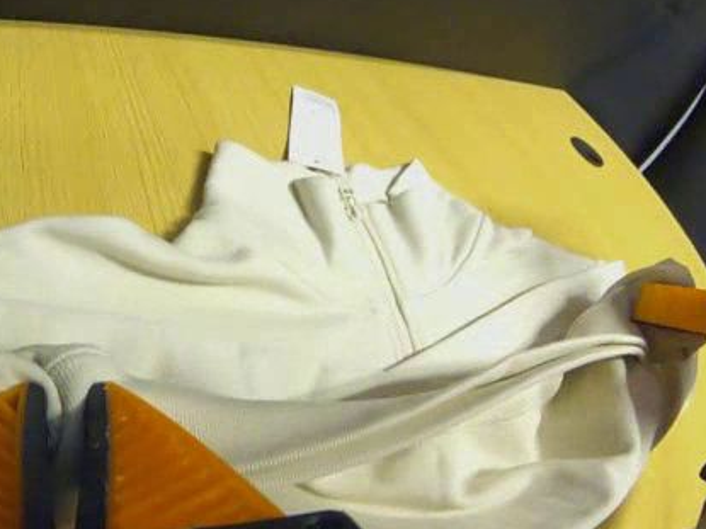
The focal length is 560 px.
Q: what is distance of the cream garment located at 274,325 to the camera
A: 10.0 in
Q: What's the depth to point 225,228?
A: 10.4 in
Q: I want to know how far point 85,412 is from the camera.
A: 4.8 in
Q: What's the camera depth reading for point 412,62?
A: 19.8 in
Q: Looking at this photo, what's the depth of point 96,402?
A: 4.9 in
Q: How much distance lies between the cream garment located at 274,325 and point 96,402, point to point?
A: 5.2 in
